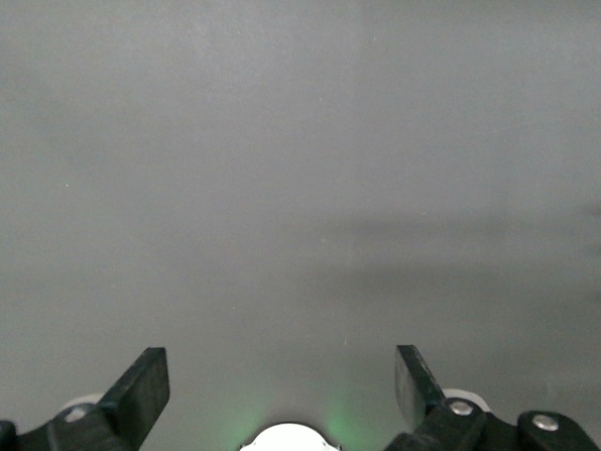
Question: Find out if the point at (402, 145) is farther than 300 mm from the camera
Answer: yep

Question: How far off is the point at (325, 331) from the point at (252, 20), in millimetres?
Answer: approx 476 mm

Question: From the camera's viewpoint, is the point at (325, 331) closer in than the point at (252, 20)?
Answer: nope

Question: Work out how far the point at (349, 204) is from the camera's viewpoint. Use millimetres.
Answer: Estimated at 583 mm.

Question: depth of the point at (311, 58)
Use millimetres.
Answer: 527 mm, roughly.

